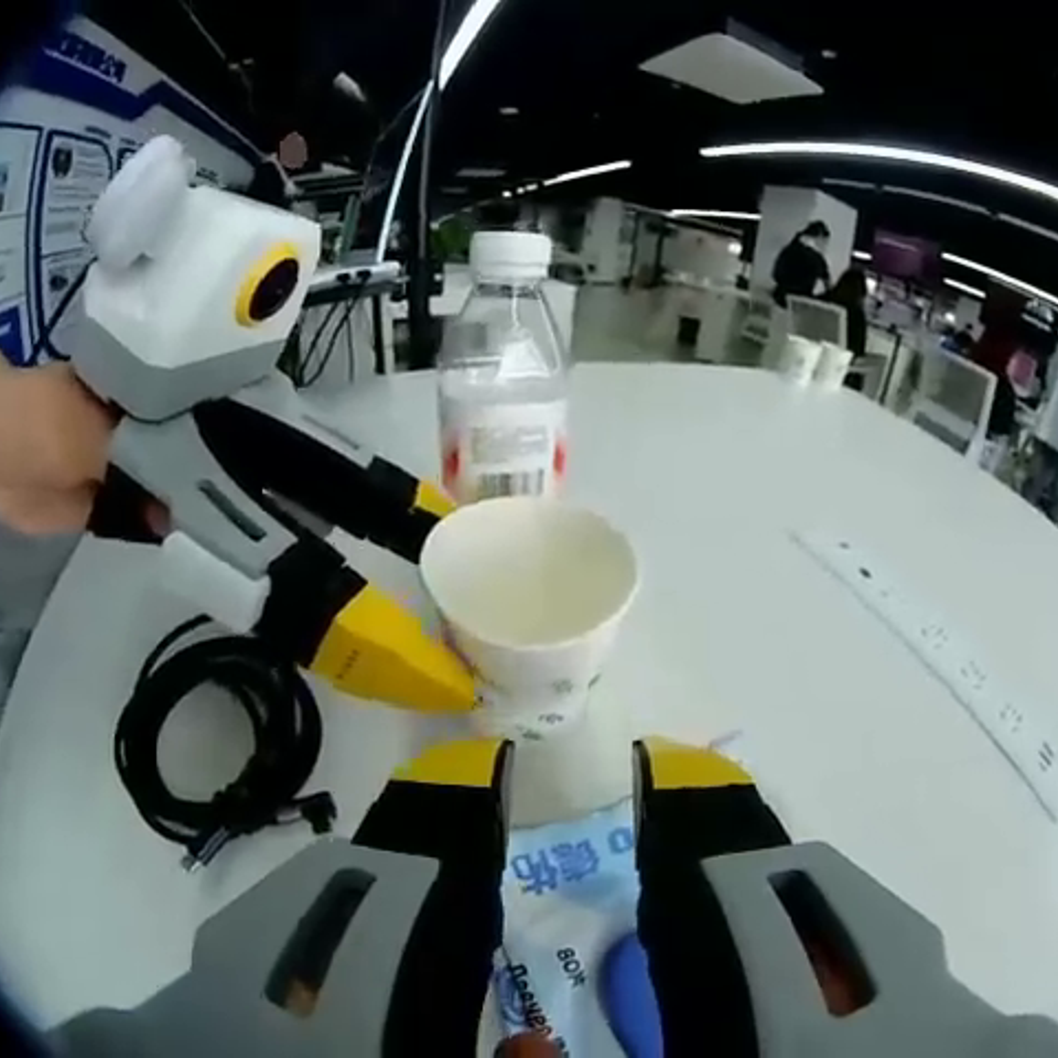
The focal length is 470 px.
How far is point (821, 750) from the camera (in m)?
0.17
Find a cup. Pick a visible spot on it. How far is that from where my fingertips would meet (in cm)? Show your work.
Where the fingertips would meet: at (605, 727), depth ≈ 12.8 cm
Cup: at (527, 574), depth ≈ 14.6 cm
Ahead = object depth − fingertip depth = 14.6 − 12.8 = 1.8 cm
Right of the fingertips ≈ -2.4 cm
Down from the fingertips ≈ -4.4 cm
Straight-line distance = √(ahead² + right² + down²) = √(1.8² + (-2.4)² + (-4.4)²) = 5.3 cm
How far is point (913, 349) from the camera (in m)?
2.38
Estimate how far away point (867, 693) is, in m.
0.20
